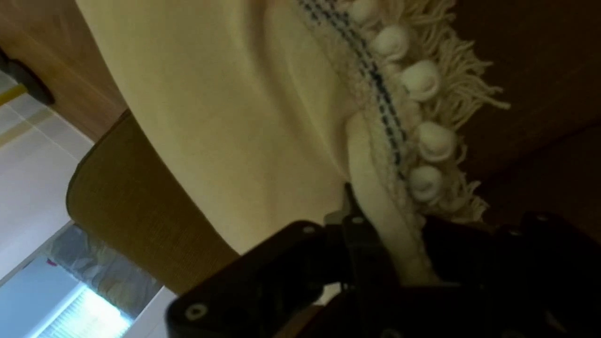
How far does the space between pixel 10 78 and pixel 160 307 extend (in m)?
2.19

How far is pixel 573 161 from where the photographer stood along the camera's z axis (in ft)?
1.21

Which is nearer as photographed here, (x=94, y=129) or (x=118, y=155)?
(x=118, y=155)

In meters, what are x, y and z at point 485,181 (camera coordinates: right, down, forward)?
(0.239, 0.014, 0.450)

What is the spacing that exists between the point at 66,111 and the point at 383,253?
3026 millimetres

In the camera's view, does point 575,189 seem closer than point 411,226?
No

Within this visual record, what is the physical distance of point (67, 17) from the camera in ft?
5.13

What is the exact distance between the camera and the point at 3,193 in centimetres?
241.1

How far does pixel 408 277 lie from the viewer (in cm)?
12.0

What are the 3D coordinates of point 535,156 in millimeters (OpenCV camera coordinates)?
(272, -17, 404)

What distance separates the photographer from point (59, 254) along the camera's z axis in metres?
2.82

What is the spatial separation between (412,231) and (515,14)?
0.30 m

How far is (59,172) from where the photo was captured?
260.7 centimetres

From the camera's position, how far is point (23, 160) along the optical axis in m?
2.53

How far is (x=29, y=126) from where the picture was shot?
265.7cm

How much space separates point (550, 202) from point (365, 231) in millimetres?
351

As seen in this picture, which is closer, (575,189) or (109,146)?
(575,189)
